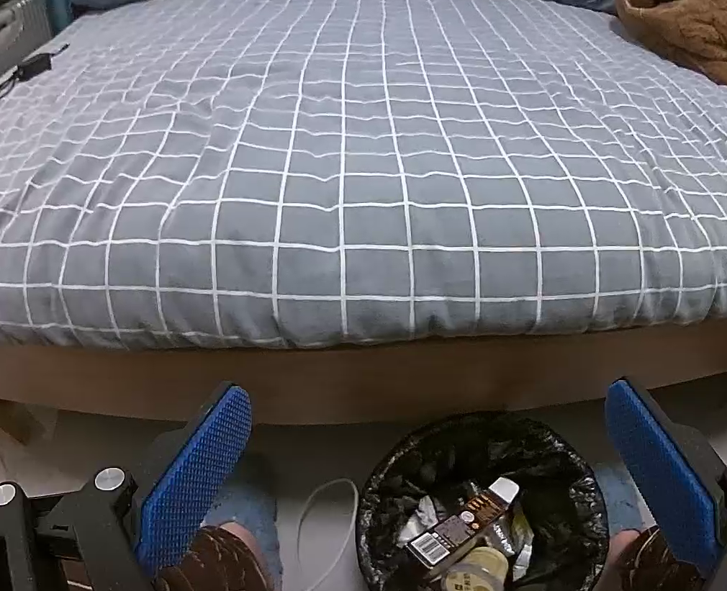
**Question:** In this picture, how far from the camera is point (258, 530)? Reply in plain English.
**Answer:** From where the picture was taken, point (258, 530) is about 58.6 centimeters away.

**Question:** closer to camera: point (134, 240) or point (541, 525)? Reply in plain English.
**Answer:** Weighing point (134, 240) against point (541, 525) for camera distance, the nearer is point (134, 240).

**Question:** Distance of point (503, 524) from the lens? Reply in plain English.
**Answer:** Point (503, 524) sits 55.9 centimeters from the camera.

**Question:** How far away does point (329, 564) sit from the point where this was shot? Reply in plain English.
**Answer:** The distance between the lens and point (329, 564) is 61.6 centimeters.

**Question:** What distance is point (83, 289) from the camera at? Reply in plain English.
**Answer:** Looking through the camera, point (83, 289) is about 31.4 centimeters away.

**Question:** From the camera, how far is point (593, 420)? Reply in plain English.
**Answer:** Seen from the camera, point (593, 420) lies at a depth of 72.4 centimeters.

